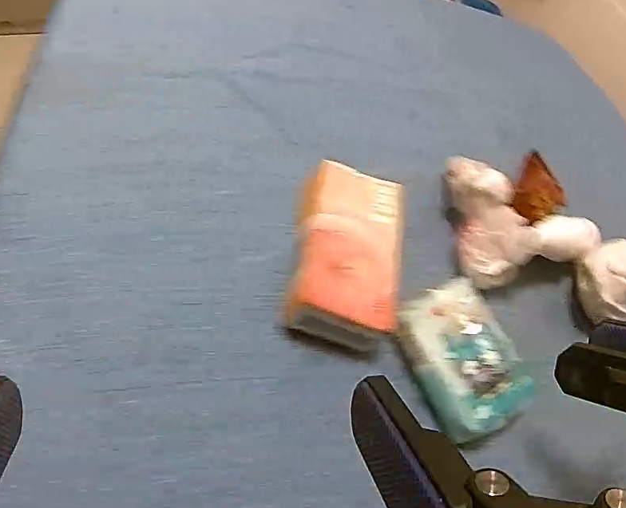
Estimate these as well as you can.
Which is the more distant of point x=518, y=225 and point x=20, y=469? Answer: point x=518, y=225
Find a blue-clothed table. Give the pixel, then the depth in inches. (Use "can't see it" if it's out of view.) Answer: x=189, y=101, 12.7 inches
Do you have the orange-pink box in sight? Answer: yes
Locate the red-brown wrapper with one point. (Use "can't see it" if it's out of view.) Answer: x=539, y=186
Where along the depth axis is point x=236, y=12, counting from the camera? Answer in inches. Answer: 16.7 inches
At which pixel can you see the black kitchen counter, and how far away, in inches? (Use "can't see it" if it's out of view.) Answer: can't see it
